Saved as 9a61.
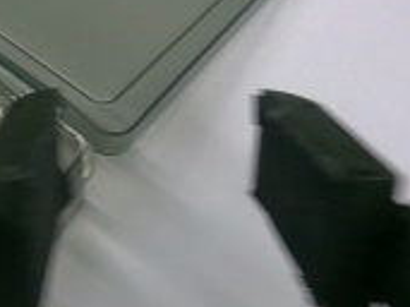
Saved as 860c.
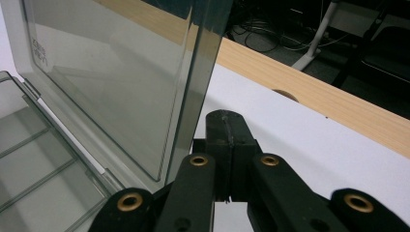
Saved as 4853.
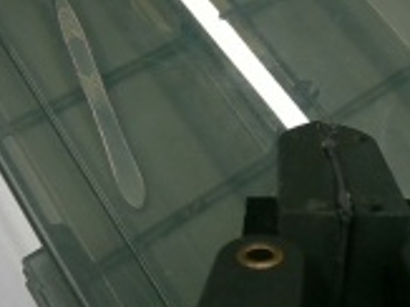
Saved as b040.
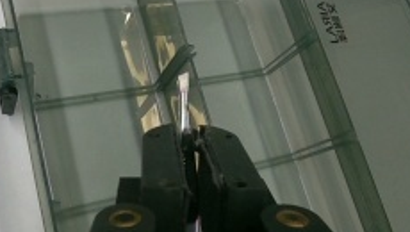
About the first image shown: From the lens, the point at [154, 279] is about 15.7 centimeters away.
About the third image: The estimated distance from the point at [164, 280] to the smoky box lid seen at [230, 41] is 7.9 centimeters.
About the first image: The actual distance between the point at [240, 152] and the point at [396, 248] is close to 10.3 centimeters.
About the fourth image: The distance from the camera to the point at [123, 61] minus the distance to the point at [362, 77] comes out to -5.9 centimeters.
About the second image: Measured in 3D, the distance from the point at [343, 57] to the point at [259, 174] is 180.0 centimeters.
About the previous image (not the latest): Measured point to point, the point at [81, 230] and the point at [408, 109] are 10.7 centimeters apart.
